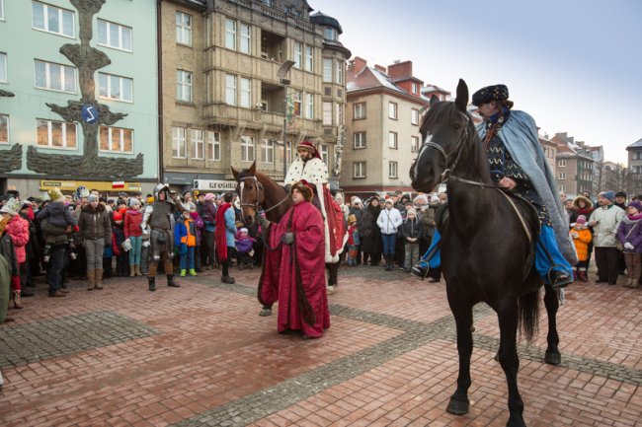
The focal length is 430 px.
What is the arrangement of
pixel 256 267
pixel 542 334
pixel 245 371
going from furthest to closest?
pixel 256 267
pixel 542 334
pixel 245 371

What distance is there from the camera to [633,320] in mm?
7195

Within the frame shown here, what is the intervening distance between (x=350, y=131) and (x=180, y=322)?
1508 inches

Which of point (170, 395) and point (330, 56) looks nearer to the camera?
point (170, 395)

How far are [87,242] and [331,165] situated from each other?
28980mm

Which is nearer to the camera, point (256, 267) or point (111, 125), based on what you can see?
point (256, 267)

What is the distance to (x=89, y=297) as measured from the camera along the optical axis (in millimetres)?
9266

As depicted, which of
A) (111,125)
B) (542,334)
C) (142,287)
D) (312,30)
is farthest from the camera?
(312,30)

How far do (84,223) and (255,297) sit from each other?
4.64m

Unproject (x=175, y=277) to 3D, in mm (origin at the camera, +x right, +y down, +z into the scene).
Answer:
(-4041, 1781, 11820)

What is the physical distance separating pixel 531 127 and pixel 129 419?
4715 millimetres

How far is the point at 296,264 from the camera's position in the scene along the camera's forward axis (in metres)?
6.32

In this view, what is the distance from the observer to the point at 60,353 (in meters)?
5.63

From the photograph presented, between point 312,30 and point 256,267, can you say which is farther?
point 312,30

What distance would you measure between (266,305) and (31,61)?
22695 mm

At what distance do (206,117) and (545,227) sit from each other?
27.4 meters

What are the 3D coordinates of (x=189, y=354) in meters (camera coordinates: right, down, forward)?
(-1.71, 1.83, 5.52)

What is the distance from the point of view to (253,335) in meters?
6.31

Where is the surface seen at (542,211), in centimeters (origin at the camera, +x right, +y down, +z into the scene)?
(217, -2, 418)

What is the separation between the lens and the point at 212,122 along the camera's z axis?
28547 millimetres

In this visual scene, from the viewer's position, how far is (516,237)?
3639mm

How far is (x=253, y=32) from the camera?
30438 millimetres

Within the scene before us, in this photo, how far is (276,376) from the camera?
4750mm
